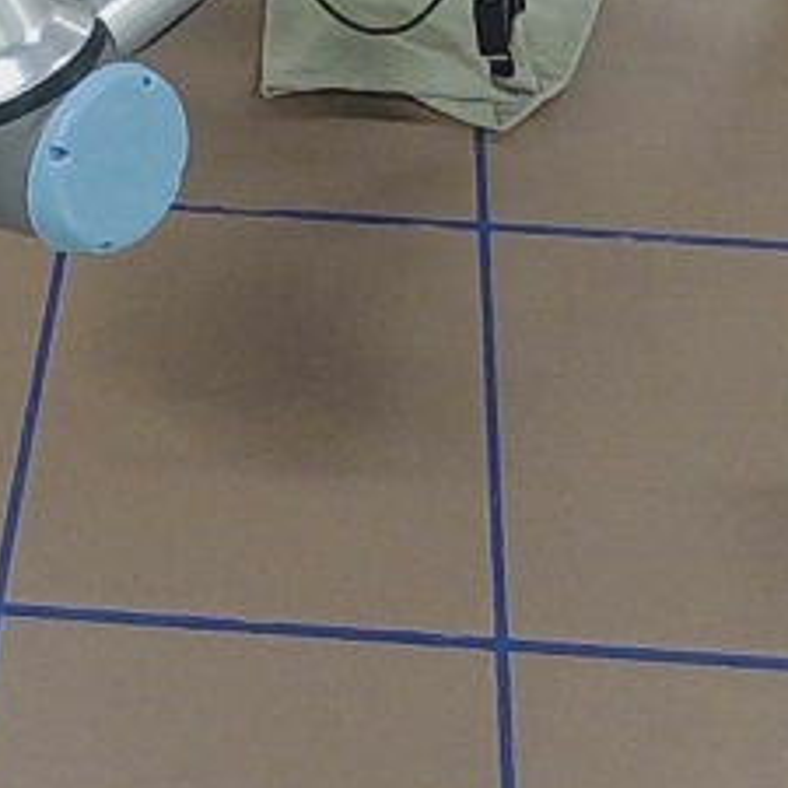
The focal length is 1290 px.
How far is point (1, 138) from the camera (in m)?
0.746
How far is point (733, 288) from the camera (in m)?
1.202
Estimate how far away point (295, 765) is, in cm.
95.7
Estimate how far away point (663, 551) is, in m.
1.055
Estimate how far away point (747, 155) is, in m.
1.294
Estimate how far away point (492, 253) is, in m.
1.225
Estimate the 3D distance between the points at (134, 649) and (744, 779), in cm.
46.3
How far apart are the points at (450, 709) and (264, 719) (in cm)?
14.1
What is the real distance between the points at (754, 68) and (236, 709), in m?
0.853
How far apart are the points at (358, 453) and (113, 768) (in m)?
0.321
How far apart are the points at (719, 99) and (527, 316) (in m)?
0.354
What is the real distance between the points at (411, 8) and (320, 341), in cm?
30.4
